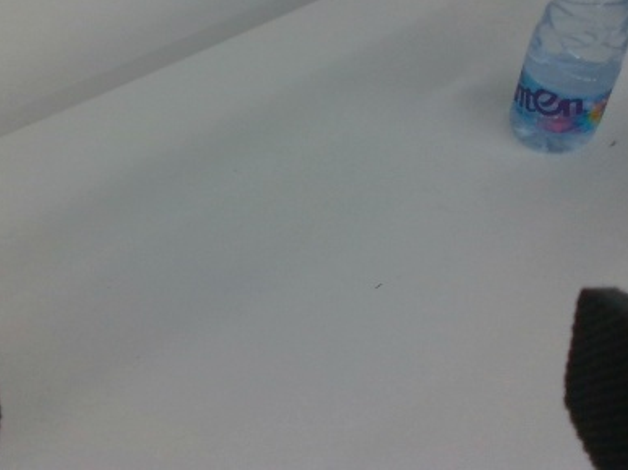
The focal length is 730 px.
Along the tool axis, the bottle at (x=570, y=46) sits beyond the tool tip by 392 millimetres.
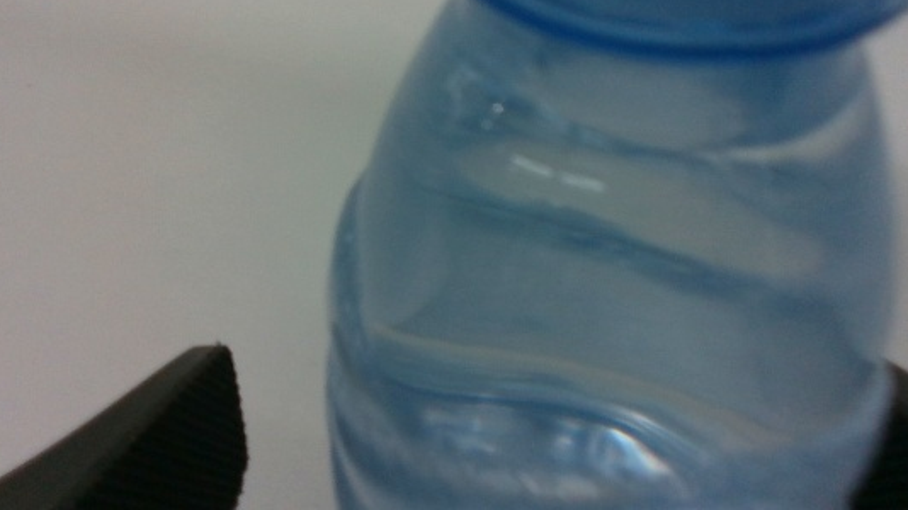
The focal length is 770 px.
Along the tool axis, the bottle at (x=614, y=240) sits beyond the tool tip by 105 millimetres.
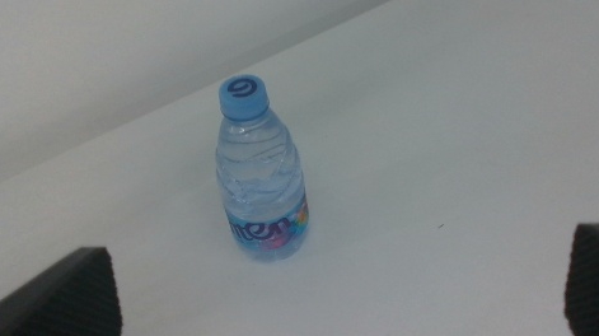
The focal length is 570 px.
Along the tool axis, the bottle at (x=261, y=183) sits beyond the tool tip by 267 millimetres.
